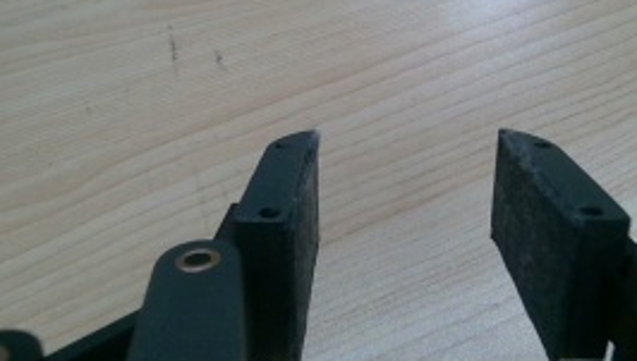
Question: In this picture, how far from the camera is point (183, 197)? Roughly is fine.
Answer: 206 mm.

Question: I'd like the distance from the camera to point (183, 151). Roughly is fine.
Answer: Around 219 mm.

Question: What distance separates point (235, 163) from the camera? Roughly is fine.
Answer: 211 mm or so.

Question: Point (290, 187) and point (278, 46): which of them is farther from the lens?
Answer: Point (278, 46).

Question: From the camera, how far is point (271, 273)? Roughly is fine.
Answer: The depth is 78 mm.

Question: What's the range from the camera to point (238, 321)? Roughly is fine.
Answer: Estimated at 61 mm.

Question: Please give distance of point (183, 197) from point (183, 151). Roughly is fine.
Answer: Straight line: 23 mm.

